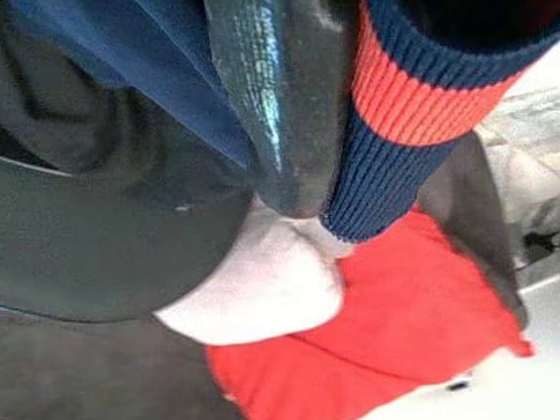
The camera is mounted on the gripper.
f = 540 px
### Give me the range from the camera to the spot at (552,131). Answer in inches. Reply in plain English.
Looks like 45.8 inches.

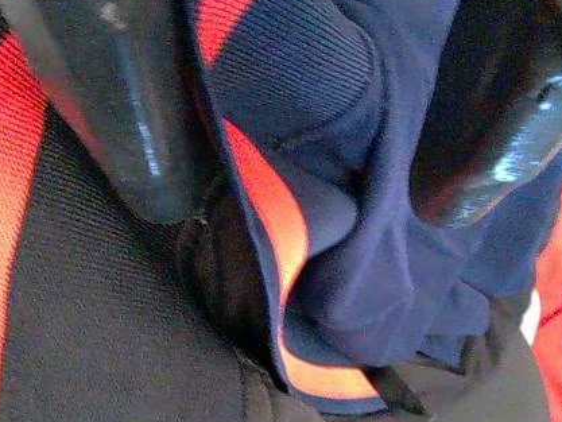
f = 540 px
### Give me the range from the camera to the spot at (375,33). Answer in inches. Reply in plain English.
Looks like 5.0 inches.

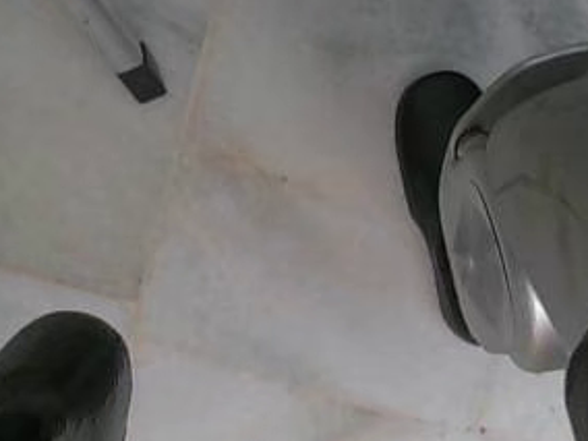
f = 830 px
### Give me the range from the camera to the spot at (464,164). Answer in inches. Reply in plain English.
Looks like 14.5 inches.

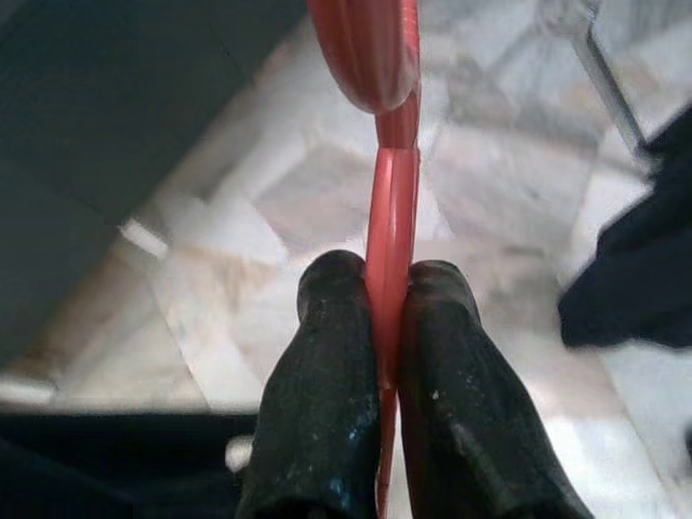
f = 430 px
### Give me the range from the camera to the spot at (413,303). Answer in inches. Reply in plain English.
Looks like 3.2 inches.

